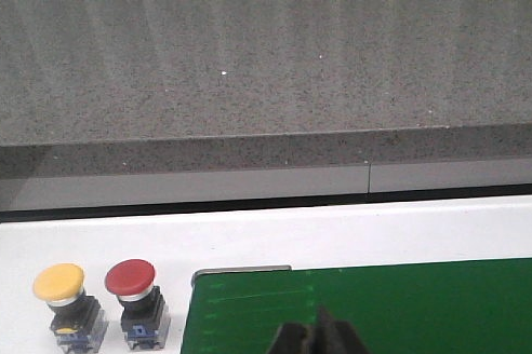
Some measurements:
Query: Say the yellow button @ (58, 283) is blown leftward. Does it drift toward the edge or the middle of the image?
Result: the edge
Query: Poking the yellow button @ (58, 283) so it moves away from the image's vertical centre line: left or right side?
Result: right
Query: To blur out the red button @ (131, 275) for privacy, which half of the image can stay sharp, right or left?
Result: right
